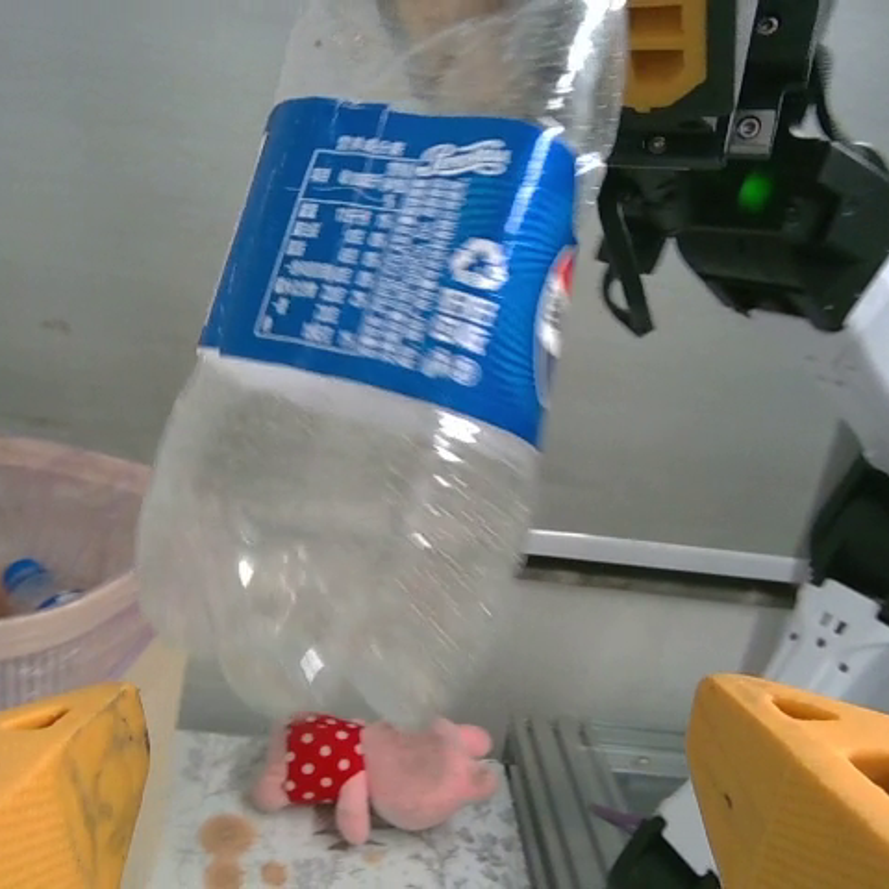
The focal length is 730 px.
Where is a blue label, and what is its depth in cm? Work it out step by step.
Position in the image: (402, 254)
Endpoints: (372, 383), (449, 116)
Span in the image = √((449 − 372)² + (383 − 116)²) = 278 px
Actual span ≈ 3.8 cm
Depth = focal length × actual span / span in the image = 730 × 3.8 / 278 = 10.0 cm
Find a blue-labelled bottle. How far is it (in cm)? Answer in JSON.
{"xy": [332, 528], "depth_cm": 9.3}
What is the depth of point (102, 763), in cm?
8.3
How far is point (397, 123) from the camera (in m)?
0.099
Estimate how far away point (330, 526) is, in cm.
9.3
